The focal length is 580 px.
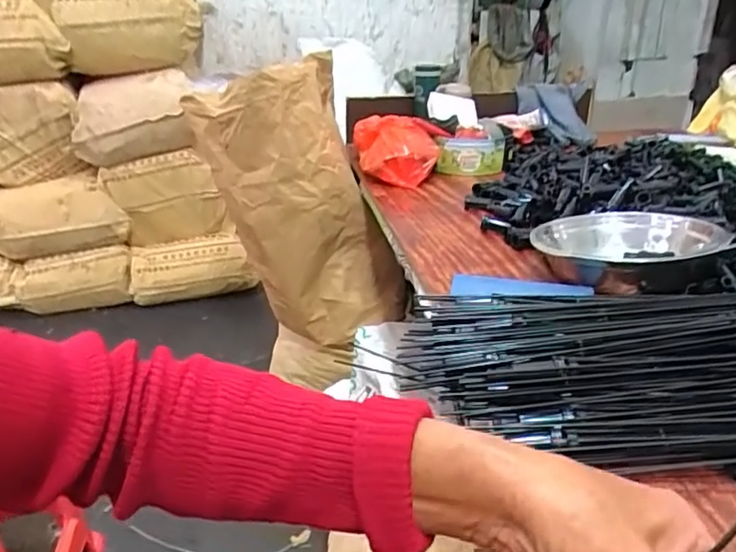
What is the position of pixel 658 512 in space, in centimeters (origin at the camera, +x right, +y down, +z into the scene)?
(12.6, 10.2, 24.9)

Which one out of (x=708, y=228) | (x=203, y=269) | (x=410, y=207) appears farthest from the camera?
(x=203, y=269)

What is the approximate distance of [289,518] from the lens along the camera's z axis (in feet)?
1.018

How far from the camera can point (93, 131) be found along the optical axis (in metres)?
2.284

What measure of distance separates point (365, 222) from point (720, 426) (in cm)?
91.4

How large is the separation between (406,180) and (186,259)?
156.3cm

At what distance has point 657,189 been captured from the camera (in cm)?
84.7

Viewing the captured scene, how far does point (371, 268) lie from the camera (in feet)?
4.411

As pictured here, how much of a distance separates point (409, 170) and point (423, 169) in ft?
0.093

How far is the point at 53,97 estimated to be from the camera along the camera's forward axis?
85.71 inches

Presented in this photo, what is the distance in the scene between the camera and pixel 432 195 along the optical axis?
111.5 cm

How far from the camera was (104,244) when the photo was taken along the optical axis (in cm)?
239.2

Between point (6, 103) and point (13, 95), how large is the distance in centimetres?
5.5

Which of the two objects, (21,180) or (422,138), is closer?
(422,138)

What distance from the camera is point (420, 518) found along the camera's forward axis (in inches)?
10.95

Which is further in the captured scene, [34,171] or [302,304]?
[34,171]

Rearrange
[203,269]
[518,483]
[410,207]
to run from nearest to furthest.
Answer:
[518,483] → [410,207] → [203,269]

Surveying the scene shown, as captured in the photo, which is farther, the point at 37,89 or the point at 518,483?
the point at 37,89

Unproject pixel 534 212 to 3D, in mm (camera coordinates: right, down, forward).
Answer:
(265, -101, 919)

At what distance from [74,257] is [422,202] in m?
1.822

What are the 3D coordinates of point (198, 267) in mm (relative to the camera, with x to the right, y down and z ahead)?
(-713, -37, 2480)

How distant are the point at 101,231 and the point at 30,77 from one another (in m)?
0.598

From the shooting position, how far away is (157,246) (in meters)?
2.510
